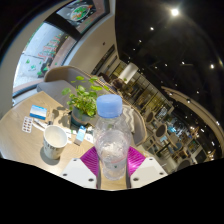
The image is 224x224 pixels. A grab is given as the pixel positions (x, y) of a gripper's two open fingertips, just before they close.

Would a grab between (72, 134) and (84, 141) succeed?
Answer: Yes

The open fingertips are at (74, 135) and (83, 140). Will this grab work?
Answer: Yes

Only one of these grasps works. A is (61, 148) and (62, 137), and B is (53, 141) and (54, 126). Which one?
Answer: B

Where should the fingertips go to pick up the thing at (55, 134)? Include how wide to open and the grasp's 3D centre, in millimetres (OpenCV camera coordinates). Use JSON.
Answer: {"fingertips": [[42, 144], [66, 149]], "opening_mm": 90, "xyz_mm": [-190, 117, 222]}

